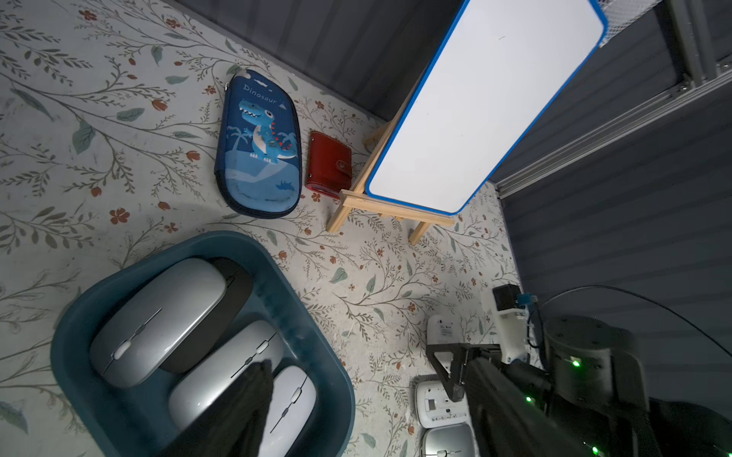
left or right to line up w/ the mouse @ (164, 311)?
That's left.
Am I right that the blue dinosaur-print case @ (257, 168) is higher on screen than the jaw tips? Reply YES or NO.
YES.
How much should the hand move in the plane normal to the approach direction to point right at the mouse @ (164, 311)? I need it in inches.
The gripper should go 6.9 inches left and 2.9 inches down.
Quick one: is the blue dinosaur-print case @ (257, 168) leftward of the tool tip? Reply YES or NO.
YES.
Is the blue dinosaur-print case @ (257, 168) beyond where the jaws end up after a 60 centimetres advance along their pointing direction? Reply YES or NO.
NO.
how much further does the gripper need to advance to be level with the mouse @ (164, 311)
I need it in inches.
Estimated 4.2 inches.
